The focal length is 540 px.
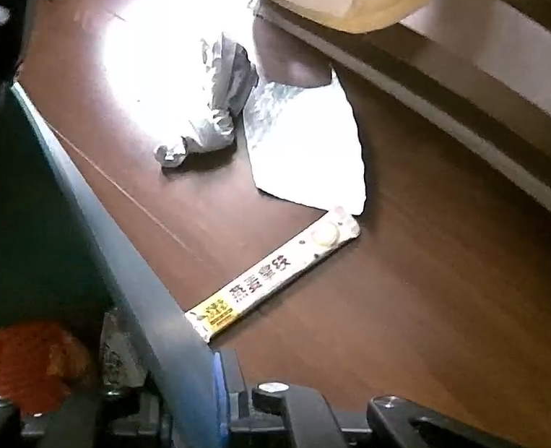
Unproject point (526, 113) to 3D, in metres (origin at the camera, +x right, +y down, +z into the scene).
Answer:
(0.195, -0.083, 0.378)

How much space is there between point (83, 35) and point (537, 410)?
0.534 m

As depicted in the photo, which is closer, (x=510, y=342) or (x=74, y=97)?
(x=510, y=342)

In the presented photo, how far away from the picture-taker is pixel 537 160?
378mm

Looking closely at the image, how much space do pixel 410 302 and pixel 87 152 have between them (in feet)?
0.964

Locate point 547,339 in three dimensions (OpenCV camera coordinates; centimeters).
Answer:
(20.3, 8.3, 35.9)

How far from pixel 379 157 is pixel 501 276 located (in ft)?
0.437

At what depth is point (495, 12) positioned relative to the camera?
407mm

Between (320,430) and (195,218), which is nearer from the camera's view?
(320,430)

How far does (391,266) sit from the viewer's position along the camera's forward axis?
0.387m

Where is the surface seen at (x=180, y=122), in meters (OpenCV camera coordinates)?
(-0.079, -0.086, 0.449)

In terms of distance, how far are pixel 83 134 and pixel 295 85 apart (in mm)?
192

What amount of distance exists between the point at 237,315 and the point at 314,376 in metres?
0.068

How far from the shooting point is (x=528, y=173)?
387 mm

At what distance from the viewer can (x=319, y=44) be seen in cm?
47.0

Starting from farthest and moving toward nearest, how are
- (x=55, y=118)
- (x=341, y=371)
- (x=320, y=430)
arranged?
(x=55, y=118) > (x=341, y=371) > (x=320, y=430)

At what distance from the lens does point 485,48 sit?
398 millimetres

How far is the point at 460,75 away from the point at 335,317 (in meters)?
0.209

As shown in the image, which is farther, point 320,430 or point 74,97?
point 74,97

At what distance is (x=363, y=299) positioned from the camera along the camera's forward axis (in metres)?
0.378

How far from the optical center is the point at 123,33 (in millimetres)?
505

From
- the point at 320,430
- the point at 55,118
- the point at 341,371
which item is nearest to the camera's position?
the point at 320,430

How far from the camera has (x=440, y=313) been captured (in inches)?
14.65
